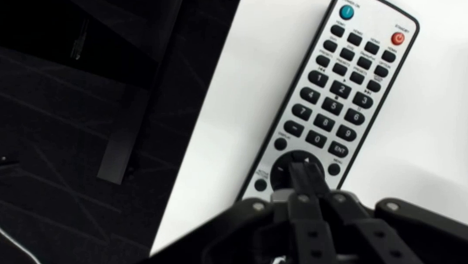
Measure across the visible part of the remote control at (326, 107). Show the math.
True size ≈ 5.2 cm
Edge pixels: (289, 89), (370, 128)
Apparent size = √((370 − 289)² + (128 − 89)²) = 90 px
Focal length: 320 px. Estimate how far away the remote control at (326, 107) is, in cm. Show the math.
Distance from the camera = focal length × true size ÷ apparent size = 320 × 5.2 ÷ 90 = 18.5 cm
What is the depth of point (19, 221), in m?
0.884
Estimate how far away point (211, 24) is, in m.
0.857
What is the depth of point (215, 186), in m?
0.202
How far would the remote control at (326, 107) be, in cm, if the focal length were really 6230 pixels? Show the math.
Distance from the camera = focal length × true size ÷ apparent size = 6230 × 5.2 ÷ 90 = 360.0 cm
